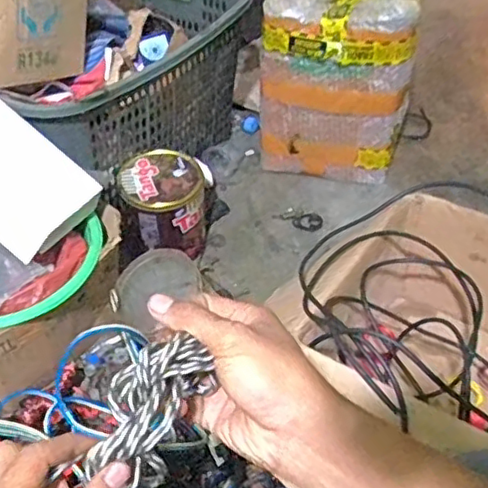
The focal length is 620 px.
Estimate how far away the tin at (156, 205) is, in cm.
112.3
